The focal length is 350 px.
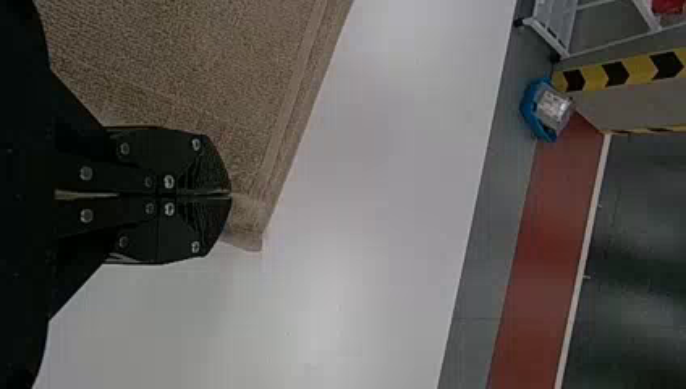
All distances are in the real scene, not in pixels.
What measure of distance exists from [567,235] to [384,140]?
2.403 metres

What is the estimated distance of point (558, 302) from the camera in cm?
225.3

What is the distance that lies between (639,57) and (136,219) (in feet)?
7.201

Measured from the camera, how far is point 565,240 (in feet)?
7.338

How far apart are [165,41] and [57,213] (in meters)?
0.129

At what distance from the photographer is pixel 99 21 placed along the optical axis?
176 millimetres

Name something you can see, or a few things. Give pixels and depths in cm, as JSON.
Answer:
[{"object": "towel", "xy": [203, 72], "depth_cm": 20.5}]

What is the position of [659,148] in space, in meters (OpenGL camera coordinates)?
(2.759, 0.396, -3.088)

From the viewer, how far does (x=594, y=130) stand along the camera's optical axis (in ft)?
7.721

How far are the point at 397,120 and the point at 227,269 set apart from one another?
0.182m

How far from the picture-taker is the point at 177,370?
22.0 centimetres

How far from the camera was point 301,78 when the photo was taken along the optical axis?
0.238 meters

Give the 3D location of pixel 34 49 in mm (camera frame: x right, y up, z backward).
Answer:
(-85, 39, -94)

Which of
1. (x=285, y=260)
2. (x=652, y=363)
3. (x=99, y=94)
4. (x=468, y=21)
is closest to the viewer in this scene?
(x=99, y=94)

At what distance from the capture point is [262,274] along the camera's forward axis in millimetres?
247

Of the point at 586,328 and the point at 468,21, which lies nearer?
the point at 468,21

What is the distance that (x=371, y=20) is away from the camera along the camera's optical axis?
0.920ft

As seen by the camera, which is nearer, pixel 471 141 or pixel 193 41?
pixel 193 41
